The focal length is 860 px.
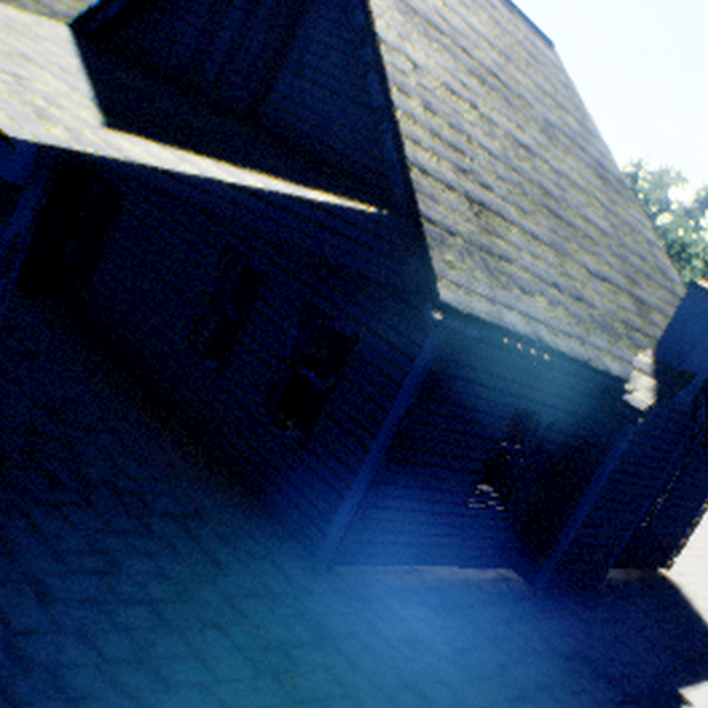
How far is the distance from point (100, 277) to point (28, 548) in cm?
743

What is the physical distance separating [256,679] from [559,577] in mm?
6831

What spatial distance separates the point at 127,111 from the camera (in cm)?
973

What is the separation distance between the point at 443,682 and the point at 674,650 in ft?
19.5

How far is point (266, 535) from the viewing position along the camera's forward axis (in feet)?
33.9

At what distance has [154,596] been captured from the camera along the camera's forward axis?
8049 mm

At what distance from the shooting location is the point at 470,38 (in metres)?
12.8

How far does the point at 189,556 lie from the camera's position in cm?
906

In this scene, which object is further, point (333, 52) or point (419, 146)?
point (333, 52)

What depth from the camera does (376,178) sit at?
35.4 feet

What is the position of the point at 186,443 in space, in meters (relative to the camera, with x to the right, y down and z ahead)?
(-2.18, 1.26, 12.00)

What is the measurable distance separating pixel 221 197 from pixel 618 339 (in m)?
6.78

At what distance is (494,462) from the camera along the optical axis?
1212cm

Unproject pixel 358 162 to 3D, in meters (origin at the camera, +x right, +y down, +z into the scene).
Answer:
(0.13, -2.32, 11.08)

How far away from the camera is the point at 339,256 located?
916cm

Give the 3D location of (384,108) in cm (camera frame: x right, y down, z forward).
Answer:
(43, -277, 1032)

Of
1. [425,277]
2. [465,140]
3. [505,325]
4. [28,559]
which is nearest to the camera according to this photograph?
[28,559]

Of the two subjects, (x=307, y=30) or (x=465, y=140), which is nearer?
(x=465, y=140)

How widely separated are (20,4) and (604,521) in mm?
15492

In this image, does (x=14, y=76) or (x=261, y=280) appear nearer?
(x=14, y=76)

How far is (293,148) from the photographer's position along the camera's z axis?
37.5 feet

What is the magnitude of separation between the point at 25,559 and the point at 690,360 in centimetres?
916

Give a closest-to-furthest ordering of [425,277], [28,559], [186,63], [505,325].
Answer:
[28,559] → [425,277] → [505,325] → [186,63]
